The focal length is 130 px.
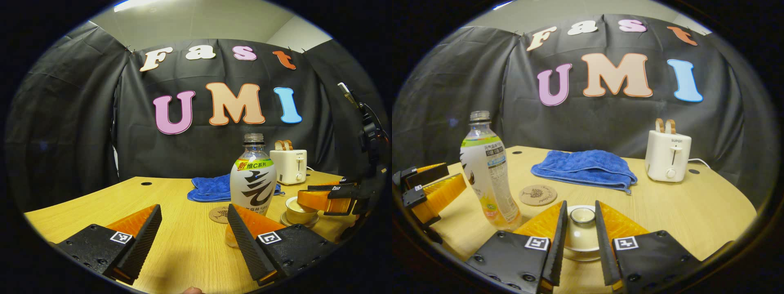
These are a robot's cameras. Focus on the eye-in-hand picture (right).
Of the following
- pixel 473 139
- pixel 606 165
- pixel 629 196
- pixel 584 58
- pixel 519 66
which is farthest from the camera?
pixel 519 66

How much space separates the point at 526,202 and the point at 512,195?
2.41 inches

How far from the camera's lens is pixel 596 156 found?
0.480m

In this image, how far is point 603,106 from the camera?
2.313 feet

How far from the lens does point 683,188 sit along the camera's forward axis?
319 mm

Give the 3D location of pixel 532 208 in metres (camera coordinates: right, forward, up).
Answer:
(-0.123, 0.244, -0.155)

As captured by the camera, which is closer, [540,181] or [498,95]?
[540,181]

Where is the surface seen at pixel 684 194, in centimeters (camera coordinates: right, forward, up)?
(28.7, 28.8, -15.5)

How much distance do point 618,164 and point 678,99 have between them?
1.703 feet

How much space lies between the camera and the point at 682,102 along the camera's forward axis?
1.706ft

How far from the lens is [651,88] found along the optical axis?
23.07 inches

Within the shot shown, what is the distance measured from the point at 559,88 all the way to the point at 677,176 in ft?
2.680

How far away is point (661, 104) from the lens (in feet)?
1.923

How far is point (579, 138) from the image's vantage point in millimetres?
796

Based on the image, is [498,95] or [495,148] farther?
[498,95]

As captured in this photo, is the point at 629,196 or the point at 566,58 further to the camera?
the point at 566,58

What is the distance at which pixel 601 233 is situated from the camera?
3.07 inches

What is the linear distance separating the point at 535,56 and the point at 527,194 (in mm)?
1086

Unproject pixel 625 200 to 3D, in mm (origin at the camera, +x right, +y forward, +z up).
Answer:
(95, 294, -150)

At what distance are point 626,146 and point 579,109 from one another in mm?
366

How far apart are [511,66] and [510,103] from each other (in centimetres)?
41.4

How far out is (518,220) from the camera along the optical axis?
0.543 feet

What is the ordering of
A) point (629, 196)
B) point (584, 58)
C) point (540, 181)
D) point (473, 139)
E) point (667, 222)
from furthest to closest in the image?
point (584, 58) > point (540, 181) > point (629, 196) > point (667, 222) > point (473, 139)
